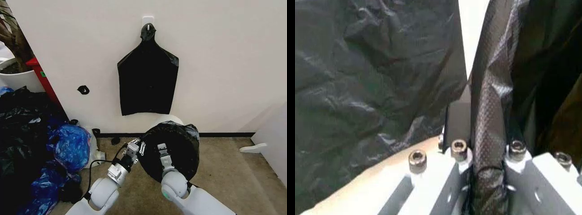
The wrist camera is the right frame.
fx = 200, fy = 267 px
### Is the spot at (430, 72) more remote from the camera than the garbage bag @ (492, 134)? Format: JSON
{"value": true}

### Determine whether the spot at (466, 48) is positioned at a distance of less than 20cm from the camera. Format: JSON
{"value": false}

### What is the depth value of the spot at (331, 92), in centimeters? Format: JSON
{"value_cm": 31.7}

### Between the spot at (317, 114) and the spot at (387, 79), what's closest to the camera? Format: JSON
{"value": "spot at (317, 114)"}

